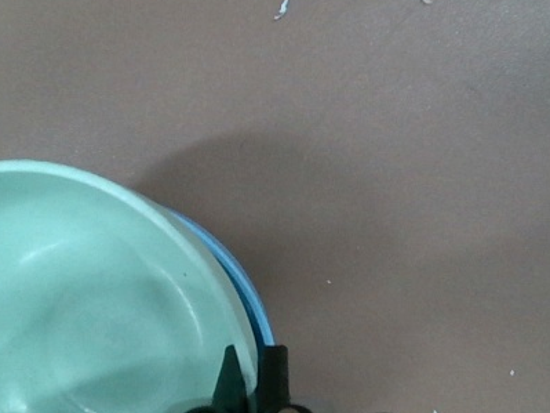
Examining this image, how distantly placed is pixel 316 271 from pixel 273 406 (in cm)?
10.2

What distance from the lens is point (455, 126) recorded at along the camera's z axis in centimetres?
21.0

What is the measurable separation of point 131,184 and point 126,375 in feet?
0.257

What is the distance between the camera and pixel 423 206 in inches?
8.48

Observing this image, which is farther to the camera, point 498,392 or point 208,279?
point 498,392

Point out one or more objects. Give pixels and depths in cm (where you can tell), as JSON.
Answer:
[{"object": "pale green bowl", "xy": [43, 317], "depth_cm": 19.5}, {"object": "blue bowl", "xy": [244, 292]}]

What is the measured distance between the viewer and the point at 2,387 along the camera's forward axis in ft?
0.626

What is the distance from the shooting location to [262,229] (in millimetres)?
225

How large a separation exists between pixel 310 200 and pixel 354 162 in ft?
0.079

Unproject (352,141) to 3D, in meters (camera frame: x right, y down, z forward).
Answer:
(0.032, -0.027, 0.217)

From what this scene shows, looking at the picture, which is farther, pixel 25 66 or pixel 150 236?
pixel 25 66

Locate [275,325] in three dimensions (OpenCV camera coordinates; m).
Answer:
(0.000, 0.050, 0.229)

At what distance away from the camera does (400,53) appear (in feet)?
0.688

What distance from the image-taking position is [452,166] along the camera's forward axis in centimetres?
21.2

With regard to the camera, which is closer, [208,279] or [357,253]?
[208,279]

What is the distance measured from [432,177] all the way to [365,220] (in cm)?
3.2

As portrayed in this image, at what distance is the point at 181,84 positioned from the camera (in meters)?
0.222

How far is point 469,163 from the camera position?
211mm
